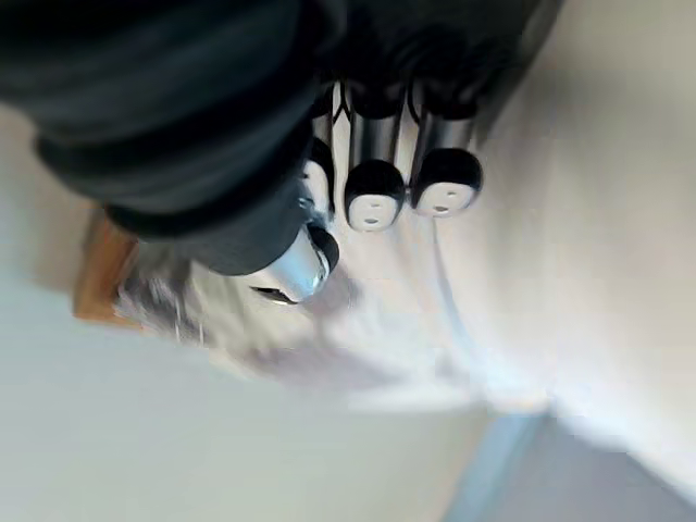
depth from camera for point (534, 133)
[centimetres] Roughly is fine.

Maybe 12 centimetres.

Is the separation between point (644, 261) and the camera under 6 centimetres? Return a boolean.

False

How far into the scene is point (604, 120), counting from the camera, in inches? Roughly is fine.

4 inches or so.

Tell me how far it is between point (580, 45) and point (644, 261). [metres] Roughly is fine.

It comes to 0.08 metres.

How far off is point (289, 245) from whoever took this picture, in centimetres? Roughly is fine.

Around 10 centimetres.

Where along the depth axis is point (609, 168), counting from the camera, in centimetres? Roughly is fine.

11 centimetres.

